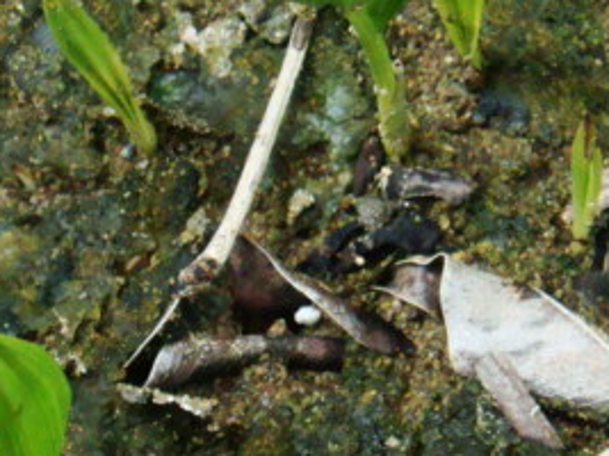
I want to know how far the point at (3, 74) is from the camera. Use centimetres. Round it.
Around 29 cm.

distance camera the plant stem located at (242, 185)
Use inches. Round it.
Around 11 in.

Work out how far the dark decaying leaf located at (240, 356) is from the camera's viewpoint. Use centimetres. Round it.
Around 27 cm.

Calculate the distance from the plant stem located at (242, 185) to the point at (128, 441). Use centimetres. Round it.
Around 4 cm.

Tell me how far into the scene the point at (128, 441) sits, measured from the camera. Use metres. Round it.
Around 0.26 m.

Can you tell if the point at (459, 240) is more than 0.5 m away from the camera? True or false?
False.

